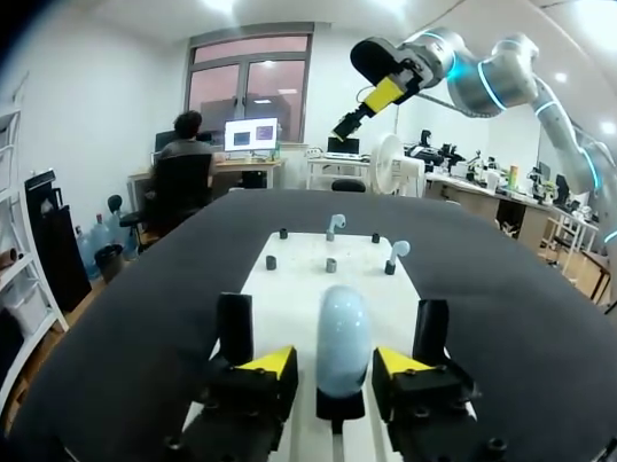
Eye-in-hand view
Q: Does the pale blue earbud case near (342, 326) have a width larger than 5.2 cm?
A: no
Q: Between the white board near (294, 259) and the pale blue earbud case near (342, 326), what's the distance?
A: ~6.8 in
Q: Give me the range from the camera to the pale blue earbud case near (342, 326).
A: Roughly 3.6 in from the viewpoint.
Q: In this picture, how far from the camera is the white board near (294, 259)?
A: The white board near (294, 259) sits about 10.2 in away.
